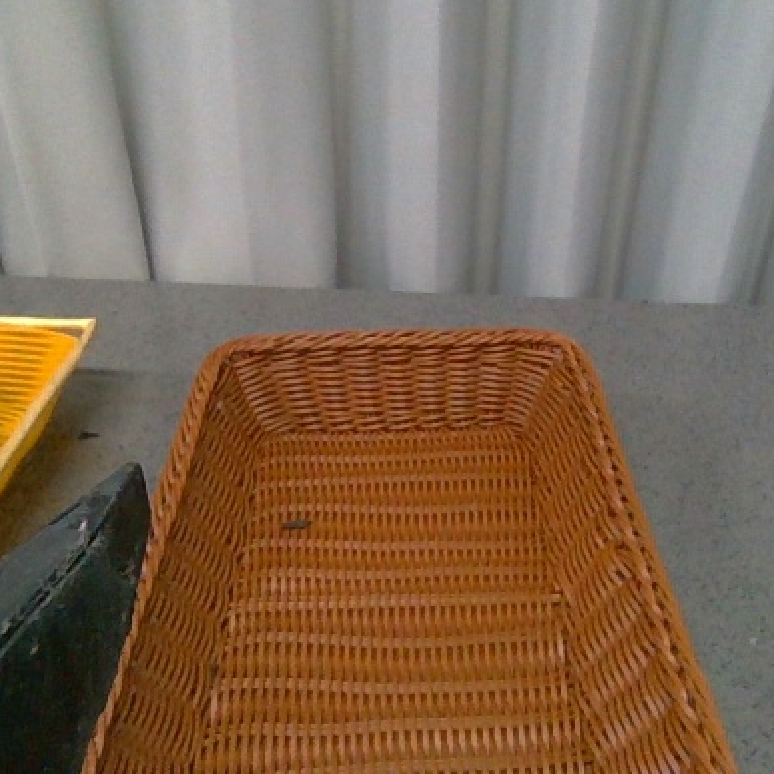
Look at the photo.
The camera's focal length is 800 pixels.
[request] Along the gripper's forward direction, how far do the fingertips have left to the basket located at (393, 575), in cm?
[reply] 21.4
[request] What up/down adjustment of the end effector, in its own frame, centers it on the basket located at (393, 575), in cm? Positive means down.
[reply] 26.2
